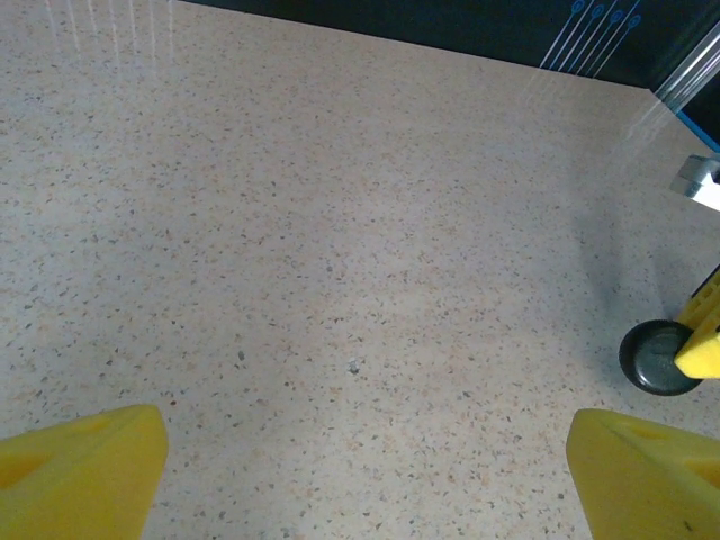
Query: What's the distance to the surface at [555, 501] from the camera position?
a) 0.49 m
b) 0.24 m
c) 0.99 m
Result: b) 0.24 m
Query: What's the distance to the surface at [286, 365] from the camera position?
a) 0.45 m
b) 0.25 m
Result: b) 0.25 m
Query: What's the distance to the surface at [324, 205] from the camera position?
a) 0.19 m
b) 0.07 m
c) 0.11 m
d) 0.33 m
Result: d) 0.33 m
